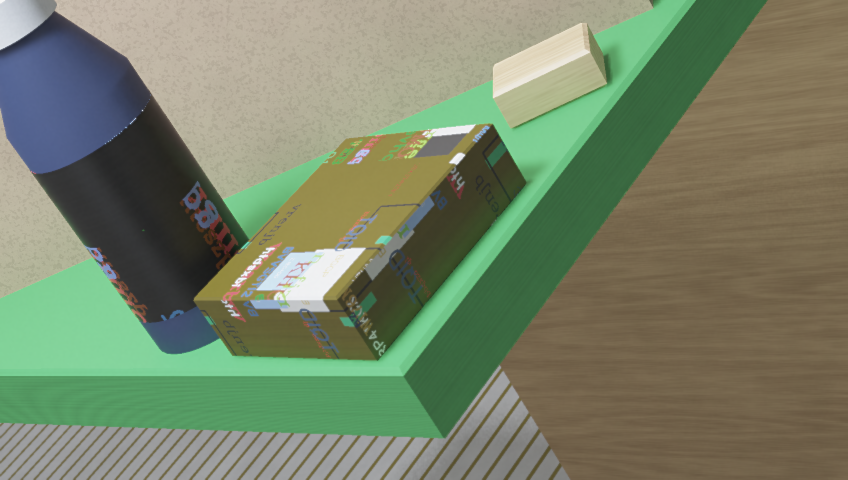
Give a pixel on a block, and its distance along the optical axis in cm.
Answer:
(548, 75), 61.6 cm

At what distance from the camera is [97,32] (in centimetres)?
68.1

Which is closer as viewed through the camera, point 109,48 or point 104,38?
point 109,48

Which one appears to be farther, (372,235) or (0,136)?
(0,136)

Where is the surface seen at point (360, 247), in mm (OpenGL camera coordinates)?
(-20, -2, -547)

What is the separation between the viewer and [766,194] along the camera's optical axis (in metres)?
1.364

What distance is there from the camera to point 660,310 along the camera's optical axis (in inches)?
60.09

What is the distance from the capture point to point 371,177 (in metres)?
0.588

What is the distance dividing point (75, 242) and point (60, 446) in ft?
6.161

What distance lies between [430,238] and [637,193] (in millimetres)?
907

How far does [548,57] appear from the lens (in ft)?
2.040

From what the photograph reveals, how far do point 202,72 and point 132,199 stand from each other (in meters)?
0.115

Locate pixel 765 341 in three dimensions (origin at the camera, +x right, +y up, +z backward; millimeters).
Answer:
(289, -86, -1478)

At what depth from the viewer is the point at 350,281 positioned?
0.532 meters

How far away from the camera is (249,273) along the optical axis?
0.574 metres

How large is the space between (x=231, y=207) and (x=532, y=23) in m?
0.144

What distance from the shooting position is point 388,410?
21.48 inches

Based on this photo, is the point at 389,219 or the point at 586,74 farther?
the point at 586,74
